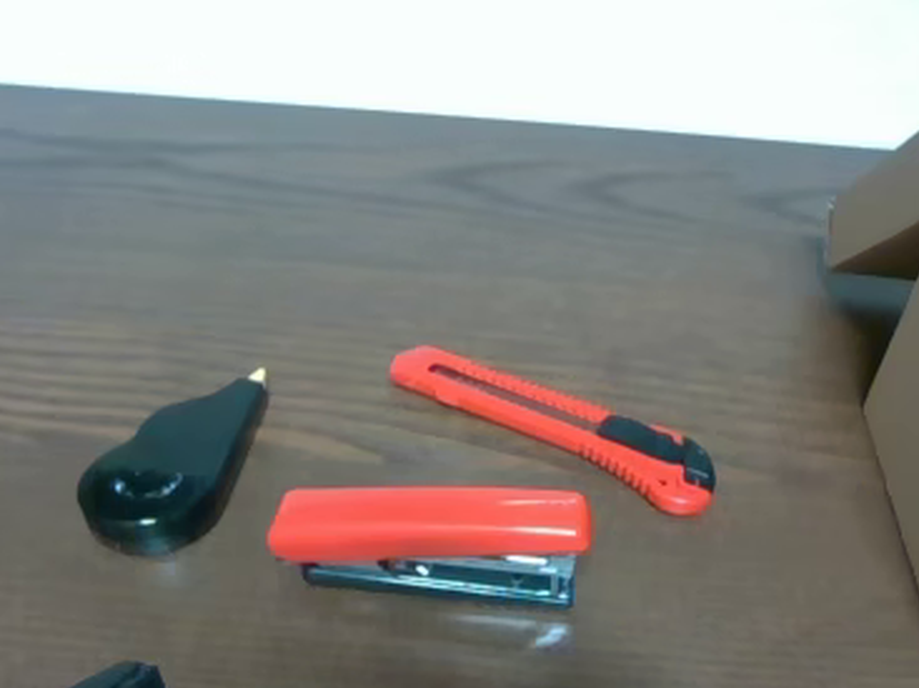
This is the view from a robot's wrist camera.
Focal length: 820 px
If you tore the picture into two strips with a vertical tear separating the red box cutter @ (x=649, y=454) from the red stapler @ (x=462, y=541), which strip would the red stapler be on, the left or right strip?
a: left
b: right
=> a
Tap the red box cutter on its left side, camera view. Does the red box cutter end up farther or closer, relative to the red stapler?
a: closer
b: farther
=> b
